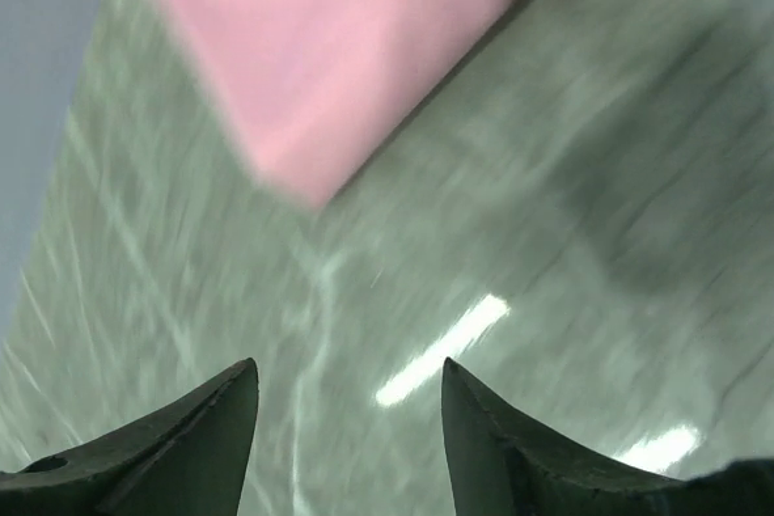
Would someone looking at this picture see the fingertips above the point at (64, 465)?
yes
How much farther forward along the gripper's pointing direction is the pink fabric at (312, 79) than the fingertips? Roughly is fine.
10cm
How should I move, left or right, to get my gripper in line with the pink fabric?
left
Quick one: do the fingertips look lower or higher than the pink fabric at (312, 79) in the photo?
lower
